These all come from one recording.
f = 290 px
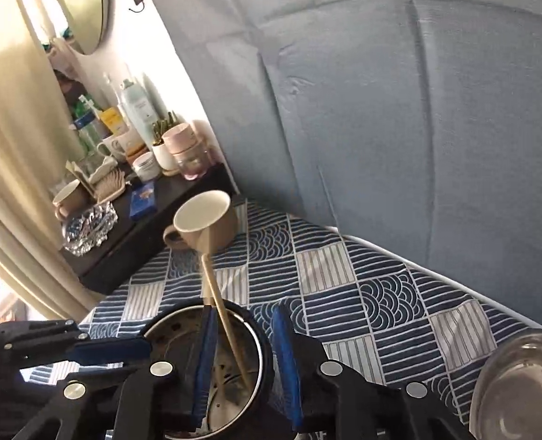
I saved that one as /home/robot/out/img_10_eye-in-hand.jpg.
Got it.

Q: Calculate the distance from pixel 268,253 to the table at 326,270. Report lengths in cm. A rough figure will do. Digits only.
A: 10
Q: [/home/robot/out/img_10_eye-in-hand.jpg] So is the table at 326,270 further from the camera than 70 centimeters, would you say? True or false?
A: False.
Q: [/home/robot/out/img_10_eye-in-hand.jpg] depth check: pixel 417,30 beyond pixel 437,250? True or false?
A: False.
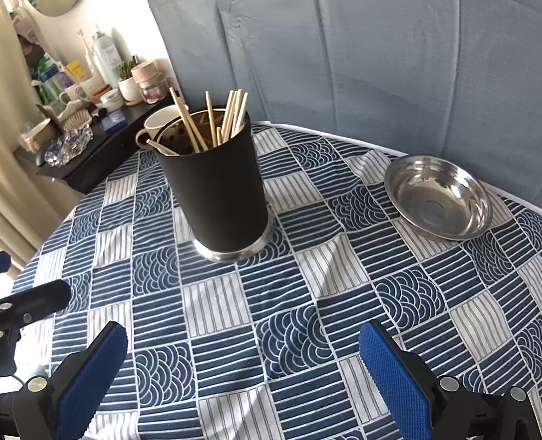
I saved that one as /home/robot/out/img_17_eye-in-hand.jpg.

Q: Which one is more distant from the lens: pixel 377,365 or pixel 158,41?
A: pixel 158,41
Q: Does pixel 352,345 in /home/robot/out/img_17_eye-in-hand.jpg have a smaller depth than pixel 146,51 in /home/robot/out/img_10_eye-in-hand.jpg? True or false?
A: True.
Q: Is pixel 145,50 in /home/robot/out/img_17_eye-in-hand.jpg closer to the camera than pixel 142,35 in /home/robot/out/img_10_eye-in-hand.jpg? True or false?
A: False.
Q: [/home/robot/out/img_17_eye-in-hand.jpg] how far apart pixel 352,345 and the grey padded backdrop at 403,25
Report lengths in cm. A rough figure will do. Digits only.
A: 41
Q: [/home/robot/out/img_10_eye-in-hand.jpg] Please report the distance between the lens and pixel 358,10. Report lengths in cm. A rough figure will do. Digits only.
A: 19
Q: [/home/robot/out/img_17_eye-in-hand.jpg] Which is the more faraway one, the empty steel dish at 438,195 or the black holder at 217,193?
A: empty steel dish
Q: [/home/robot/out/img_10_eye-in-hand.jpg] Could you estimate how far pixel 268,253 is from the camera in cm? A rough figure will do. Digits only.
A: 44
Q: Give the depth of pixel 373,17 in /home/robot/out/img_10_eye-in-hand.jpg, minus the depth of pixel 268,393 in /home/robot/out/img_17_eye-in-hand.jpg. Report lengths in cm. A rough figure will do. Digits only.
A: -6
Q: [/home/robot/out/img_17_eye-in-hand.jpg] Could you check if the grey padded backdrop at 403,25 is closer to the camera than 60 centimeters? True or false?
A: True.
